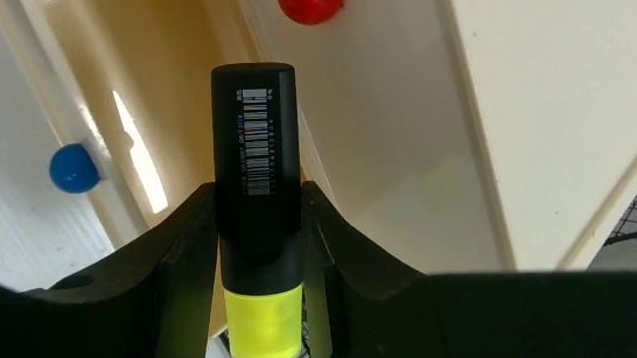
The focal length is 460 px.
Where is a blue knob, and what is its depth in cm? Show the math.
Location: (72, 172)
Opposite edges: (61, 148), (82, 192)
Apparent span = sqrt((82 - 61)**2 + (192 - 148)**2) = 49 px
Actual span ~ 1.8 cm
Distance from the camera = focal length * actual span / apparent span = 460 * 1.8 / 49 = 16.9 cm
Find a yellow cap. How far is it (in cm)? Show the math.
Location: (265, 323)
Opposite edges: (228, 328), (301, 324)
Apparent span = sqrt((301 - 228)**2 + (328 - 324)**2) = 73 px
Actual span ~ 2.1 cm
Distance from the camera = focal length * actual span / apparent span = 460 * 2.1 / 73 = 13.2 cm
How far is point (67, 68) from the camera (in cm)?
13.4
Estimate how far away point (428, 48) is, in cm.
11.3
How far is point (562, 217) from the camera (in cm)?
14.1
